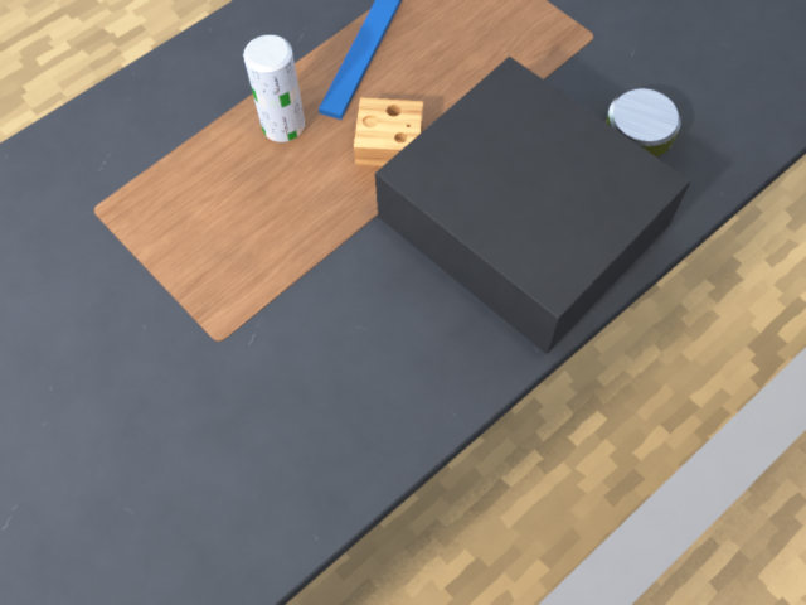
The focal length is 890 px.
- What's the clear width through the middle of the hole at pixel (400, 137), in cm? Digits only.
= 1.5
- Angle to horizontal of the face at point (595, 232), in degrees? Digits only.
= 0
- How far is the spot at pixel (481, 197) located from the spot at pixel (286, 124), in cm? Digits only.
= 26.7
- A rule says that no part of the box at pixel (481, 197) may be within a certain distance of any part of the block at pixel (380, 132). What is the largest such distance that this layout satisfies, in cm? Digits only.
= 1.2
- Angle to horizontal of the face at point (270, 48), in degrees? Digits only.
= 0
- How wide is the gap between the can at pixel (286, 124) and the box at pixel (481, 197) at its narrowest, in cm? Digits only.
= 15.0
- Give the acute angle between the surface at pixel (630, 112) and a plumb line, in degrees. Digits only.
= 90
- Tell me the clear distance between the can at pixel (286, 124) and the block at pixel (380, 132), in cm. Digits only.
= 6.8
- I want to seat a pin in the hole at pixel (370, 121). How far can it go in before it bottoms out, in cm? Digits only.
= 0.5
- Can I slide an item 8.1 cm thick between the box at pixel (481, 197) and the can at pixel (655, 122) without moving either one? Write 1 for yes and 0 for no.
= 0
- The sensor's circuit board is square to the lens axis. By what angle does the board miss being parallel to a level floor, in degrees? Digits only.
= 26
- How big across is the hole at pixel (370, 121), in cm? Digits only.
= 1.9
